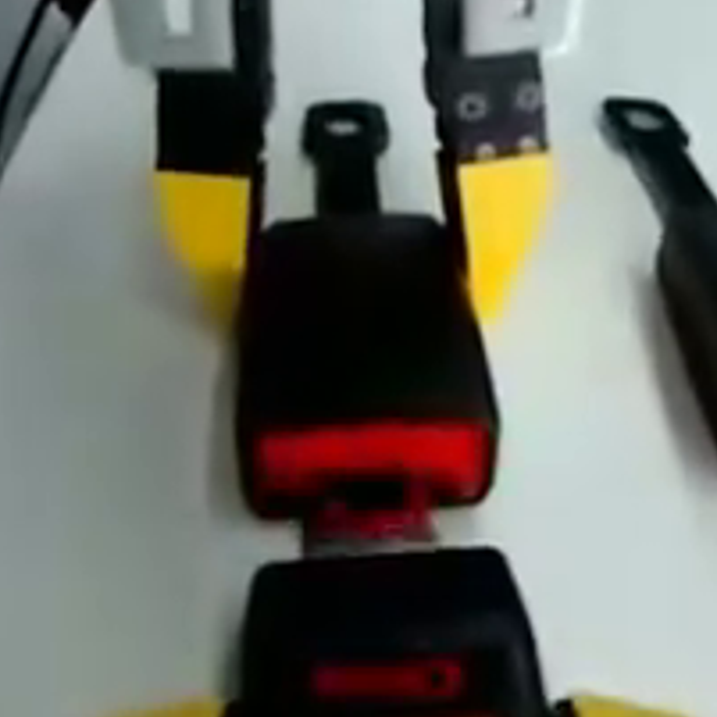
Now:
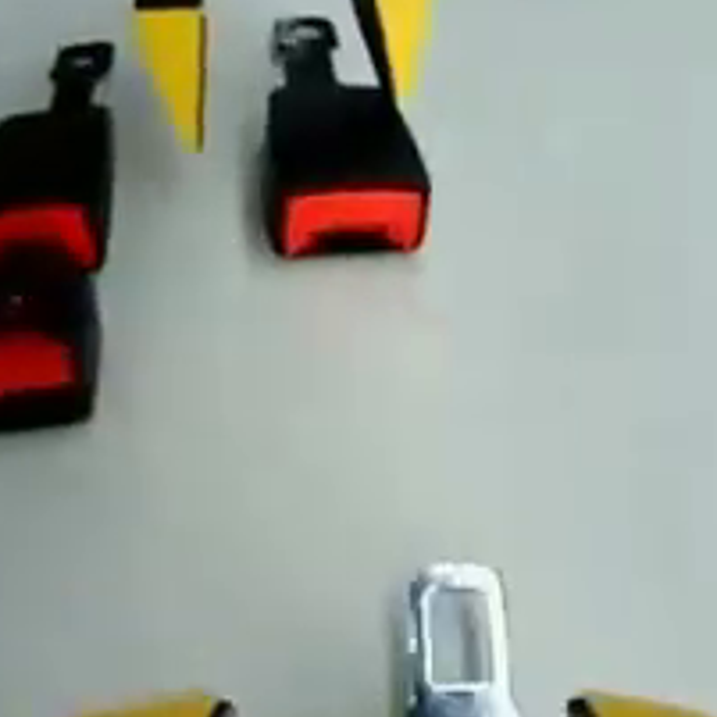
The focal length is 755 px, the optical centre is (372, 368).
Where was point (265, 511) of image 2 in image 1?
out of view
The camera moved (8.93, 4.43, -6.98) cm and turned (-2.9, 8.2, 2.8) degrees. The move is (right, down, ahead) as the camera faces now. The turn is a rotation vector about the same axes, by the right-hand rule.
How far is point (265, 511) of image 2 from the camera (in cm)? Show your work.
In image 1: out of view, so can't triangulate
Estimated depth ~ 18.9 cm
